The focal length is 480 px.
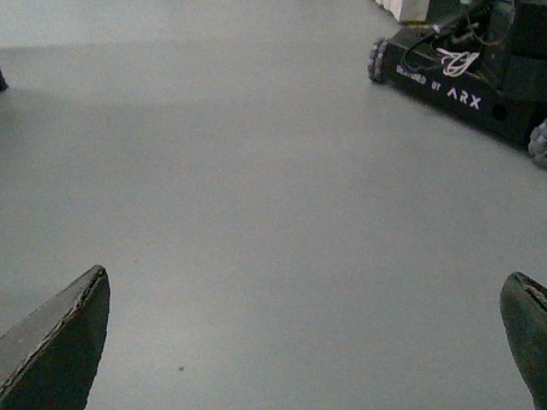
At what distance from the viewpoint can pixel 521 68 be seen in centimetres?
102.9

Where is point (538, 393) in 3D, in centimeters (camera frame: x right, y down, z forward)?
(4.9, 3.5, 9.1)

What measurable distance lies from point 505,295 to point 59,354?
0.282 feet

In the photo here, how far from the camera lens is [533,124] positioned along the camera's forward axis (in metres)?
1.123

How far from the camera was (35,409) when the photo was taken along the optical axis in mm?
74

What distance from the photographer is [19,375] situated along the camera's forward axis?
7.0 centimetres

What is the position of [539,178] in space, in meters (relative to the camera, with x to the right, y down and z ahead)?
(0.640, -0.066, 1.152)

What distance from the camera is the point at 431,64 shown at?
4.281ft

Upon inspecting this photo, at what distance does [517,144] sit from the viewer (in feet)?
3.826

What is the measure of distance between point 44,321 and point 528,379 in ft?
0.293

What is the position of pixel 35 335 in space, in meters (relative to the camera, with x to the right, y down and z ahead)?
(-0.038, 0.021, 0.077)

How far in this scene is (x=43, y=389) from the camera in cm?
7.6

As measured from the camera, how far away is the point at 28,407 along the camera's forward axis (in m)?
0.072

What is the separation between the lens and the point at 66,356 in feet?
0.268
